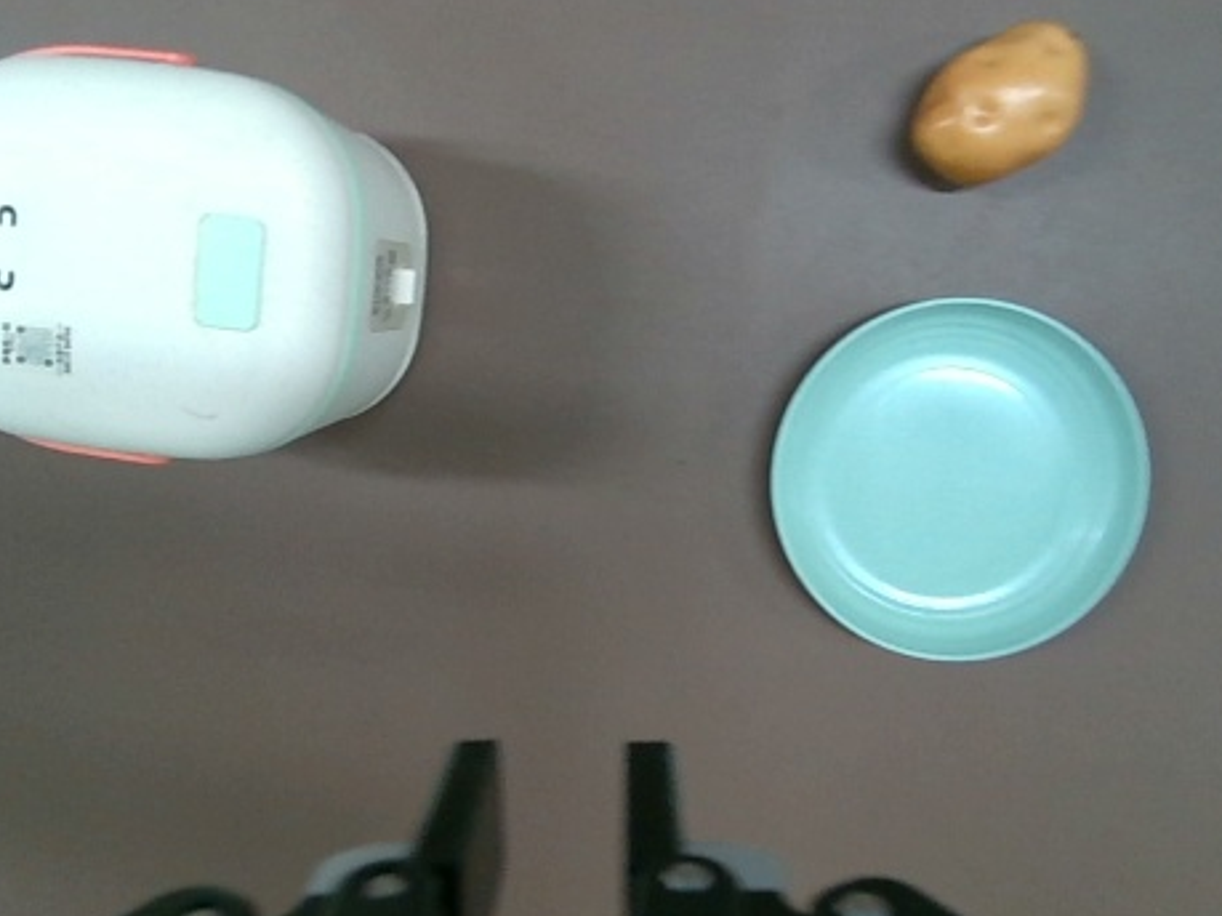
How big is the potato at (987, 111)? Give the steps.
Physical size: about 9.2 cm
Opposite edges: (915, 148), (1088, 61)
Size in the image = sqrt((1088 - 915)^2 + (148 - 61)^2) = 194 px
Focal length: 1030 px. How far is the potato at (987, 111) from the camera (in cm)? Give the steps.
Depth = focal length * physical size / size in the image = 1030 * 9.2 / 194 = 48.8 cm
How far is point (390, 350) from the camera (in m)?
0.514
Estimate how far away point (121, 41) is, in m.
0.577
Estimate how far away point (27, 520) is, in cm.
61.2
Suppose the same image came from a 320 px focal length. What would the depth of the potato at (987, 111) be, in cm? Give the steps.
Depth = focal length * physical size / size in the image = 320 * 9.2 / 194 = 15.2 cm
